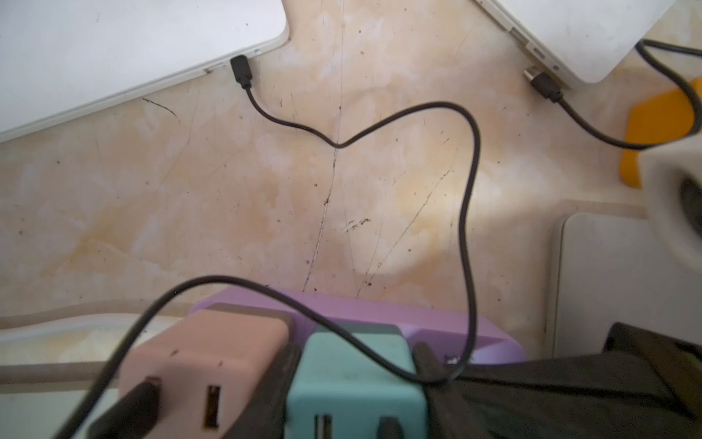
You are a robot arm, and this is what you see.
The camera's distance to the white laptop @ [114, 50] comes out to 139 mm.
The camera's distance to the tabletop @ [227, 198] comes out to 148 mm.
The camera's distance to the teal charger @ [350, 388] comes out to 70 mm.
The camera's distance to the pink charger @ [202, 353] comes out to 75 mm.
